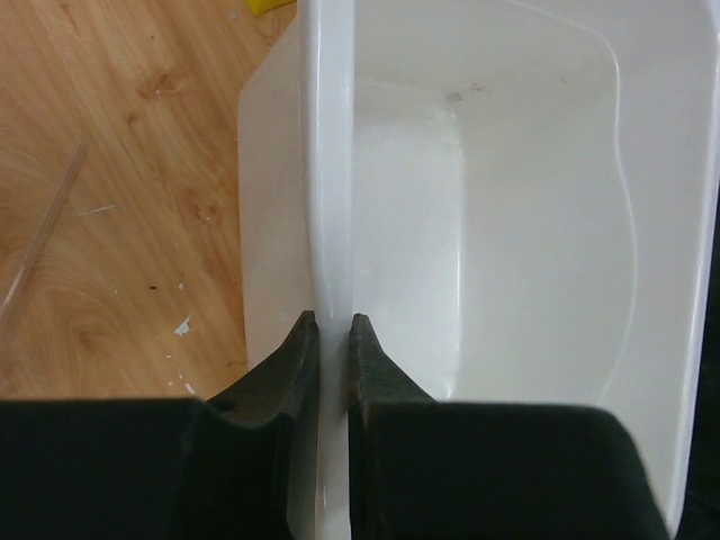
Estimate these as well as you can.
Find the distance between the point at <644, 237> and the camera. Give it in inches. Round it.
Answer:
About 10 inches
Work out how far the point at <81, 271> is from the point at <426, 189>. Give it in inches. Round it.
Answer:
About 10 inches
Find the depth of the point at <539, 77>. Give it in inches. Round it.
Answer:
About 11 inches
If I'm looking through this camera, how far away is the point at <628, 204>? Give it in inches. Round it.
Answer:
About 10 inches
Am I right that the point at <81, 271> is closer to the camera than the point at <426, 189>, or not?
Answer:
Yes
